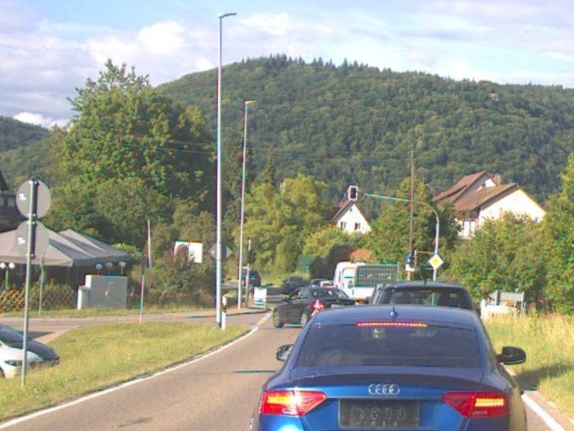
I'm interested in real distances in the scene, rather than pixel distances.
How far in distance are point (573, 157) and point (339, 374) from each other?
3458 centimetres

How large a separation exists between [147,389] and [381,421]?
1309 cm

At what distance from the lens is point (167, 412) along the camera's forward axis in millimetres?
17335

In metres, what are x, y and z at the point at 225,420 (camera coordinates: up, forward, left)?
(-2.23, 16.39, 0.70)

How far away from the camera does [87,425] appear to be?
15.9m

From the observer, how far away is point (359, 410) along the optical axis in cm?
869

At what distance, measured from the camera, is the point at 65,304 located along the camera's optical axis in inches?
2697

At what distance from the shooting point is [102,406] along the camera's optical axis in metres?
18.4

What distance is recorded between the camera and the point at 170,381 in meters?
23.0

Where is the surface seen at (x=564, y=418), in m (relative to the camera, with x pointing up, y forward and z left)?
(-2.33, 16.84, -3.34)

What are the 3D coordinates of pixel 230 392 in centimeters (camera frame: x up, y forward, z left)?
(-239, 2031, 78)

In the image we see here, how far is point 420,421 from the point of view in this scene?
28.1 feet

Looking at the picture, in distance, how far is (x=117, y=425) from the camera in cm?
1580

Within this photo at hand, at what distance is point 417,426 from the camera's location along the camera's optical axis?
8.48 metres
